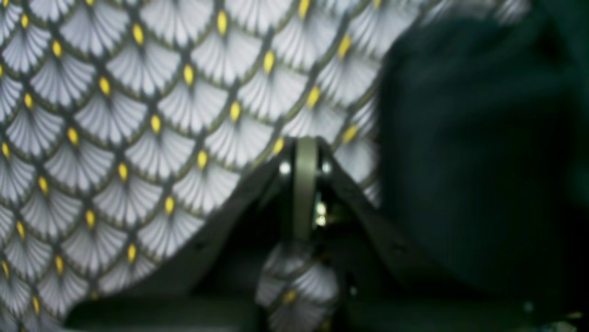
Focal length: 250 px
Operator: Camera-to-spot at <185, 24> range? Round it. Say it as you would aloud.
Robot: Eleven centimetres
Operator: distance from camera to the spot at <139, 250>? Round it. Say it as you would aloud.
Robot: Twelve centimetres
Operator: Give the depth of the spot at <71, 213> relative to the camera. Round it. Say it as you would aloud.
Robot: Twelve centimetres
